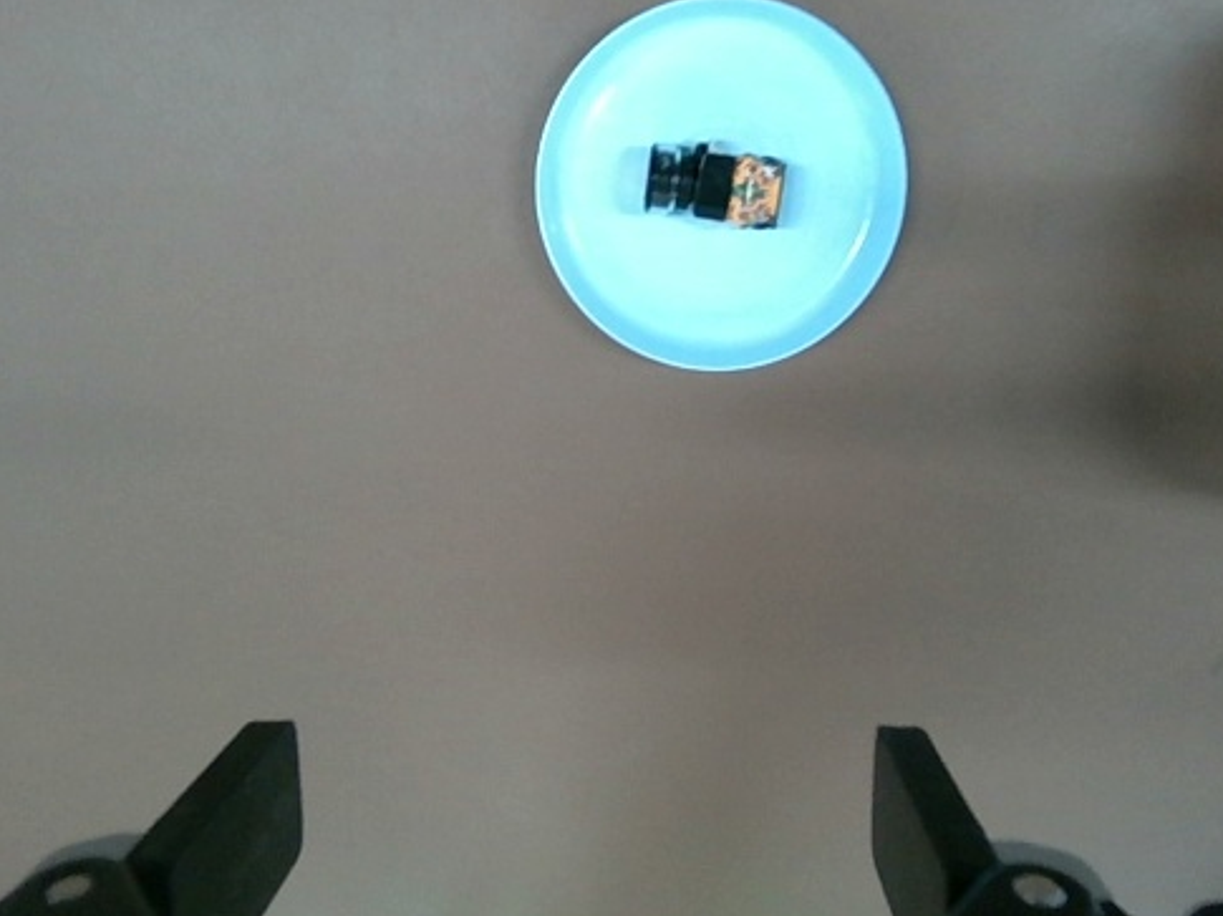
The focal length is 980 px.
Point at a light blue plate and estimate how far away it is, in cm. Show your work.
Location: (737, 71)
Edges: (538, 182), (906, 182)
Apparent size = 906 - 538 = 368 px
Real size ≈ 18.6 cm
Distance from the camera = focal length × real size / apparent size = 980 × 18.6 / 368 = 49.5 cm
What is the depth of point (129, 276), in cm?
53.1
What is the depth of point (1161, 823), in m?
0.616
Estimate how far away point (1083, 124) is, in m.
0.497
